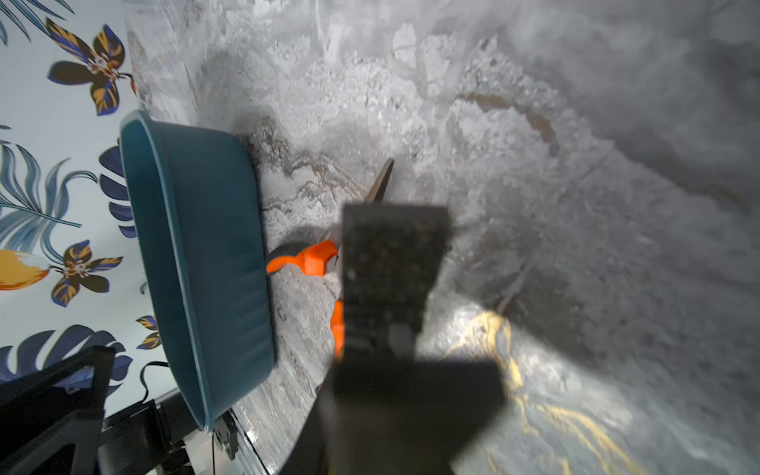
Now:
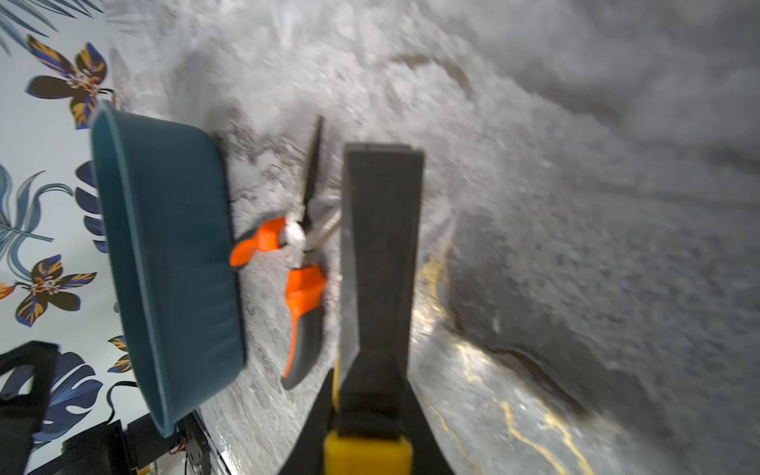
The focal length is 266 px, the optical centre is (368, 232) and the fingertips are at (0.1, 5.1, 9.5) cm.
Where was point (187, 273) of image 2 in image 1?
[224, 283]
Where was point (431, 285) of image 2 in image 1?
[490, 334]
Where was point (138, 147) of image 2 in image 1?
[176, 159]
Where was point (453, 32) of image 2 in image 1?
[541, 78]
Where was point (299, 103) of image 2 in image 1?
[344, 124]
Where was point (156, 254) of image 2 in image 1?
[196, 267]
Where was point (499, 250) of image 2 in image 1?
[575, 316]
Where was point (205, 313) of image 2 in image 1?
[239, 320]
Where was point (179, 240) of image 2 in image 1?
[213, 252]
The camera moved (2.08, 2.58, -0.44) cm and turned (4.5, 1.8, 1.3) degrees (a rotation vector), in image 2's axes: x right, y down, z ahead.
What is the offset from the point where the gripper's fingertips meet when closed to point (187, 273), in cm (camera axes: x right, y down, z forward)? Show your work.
Same point in image 1: (224, 283)
Lens distortion: small
Without the rotation = (224, 283) rotated by (-4.5, -1.8, -1.3) degrees = (212, 310)
Shift in y = 310 - 273 = 37 px
Pixels from centre = 310 - 232 = 78 px
Depth = (focal length × move down - pixels from centre × move ahead) / shift = (266 × 2.58 - 78 × (-0.44)) / 37 = (686.28 - (-34.32)) / 37 = 720.6 / 37 = 19.5 cm
Right of the camera ≈ -13.2 cm
Down from the camera ≈ 2.8 cm
From the fingertips = (right, down, depth) - fingertips = (-13.2, 2.8, 19.5) - (0.1, 5.1, 9.5) = (-13.3, -2.3, 10.0) cm
Between the fingers? no
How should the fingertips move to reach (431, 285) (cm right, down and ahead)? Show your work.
Same point in image 1: (490, 334)
Lens distortion: small
Without the rotation = (490, 334) rotated by (-4.5, -1.8, -1.3) degrees = (486, 354)
Shift in y = 354 - 285 = 69 px
Pixels from centre = 354 - 232 = 122 px
Depth = (focal length × move down - pixels from centre × move ahead) / shift = (266 × 2.58 - 122 × (-0.44)) / 69 = (686.28 - (-53.68)) / 69 = 739.96 / 69 = 10.7 cm
Right of the camera = (x - centre x) × depth / focal length = (431 - 368) × 10.7 / 266 = 2.5 cm
Down from the camera = (y - centre y) × depth / focal length = (285 - 232) × 10.7 / 266 = 2.1 cm
From the fingertips = (right, down, depth) - fingertips = (2.5, 2.1, 10.7) - (0.1, 5.1, 9.5) = (2.4, -3.0, 1.2) cm
Between the fingers? no
